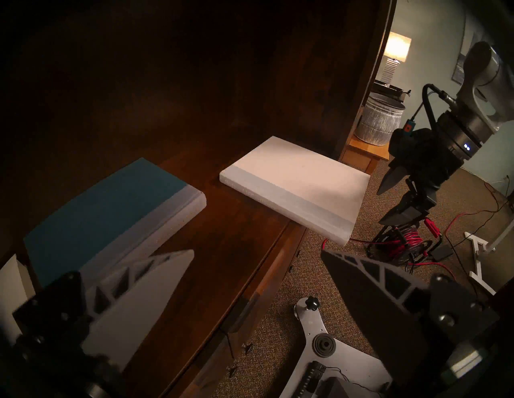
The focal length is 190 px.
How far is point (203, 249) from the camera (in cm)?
26.2
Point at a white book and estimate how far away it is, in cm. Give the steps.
Position in the image: (306, 185)
Edges: (243, 156), (358, 211)
Apparent span = √((358 - 243)² + (211 - 156)²) = 127 px
Real span ≈ 23.6 cm
Distance = focal length · real span / apparent span = 190 · 23.6 / 127 = 35.3 cm
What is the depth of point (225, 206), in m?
0.320
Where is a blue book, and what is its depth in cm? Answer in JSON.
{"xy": [118, 221], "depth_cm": 24.2}
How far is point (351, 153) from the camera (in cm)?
122.6
